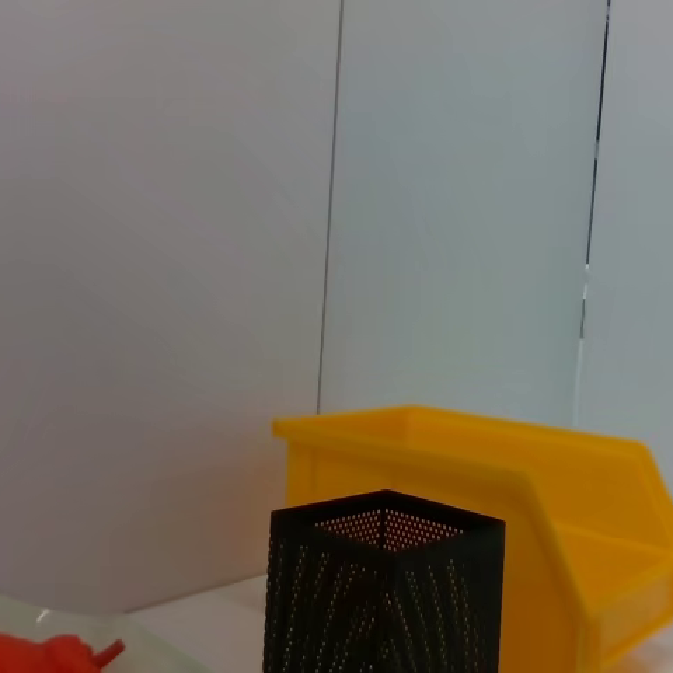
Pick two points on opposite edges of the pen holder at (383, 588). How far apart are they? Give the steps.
True size: about 9.6 cm
Edge pixels: (267, 581), (502, 581)
Size in the image = 502 - 267 = 235 px
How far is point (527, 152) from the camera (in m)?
0.81
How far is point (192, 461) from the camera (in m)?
0.54
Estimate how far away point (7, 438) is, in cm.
44.7
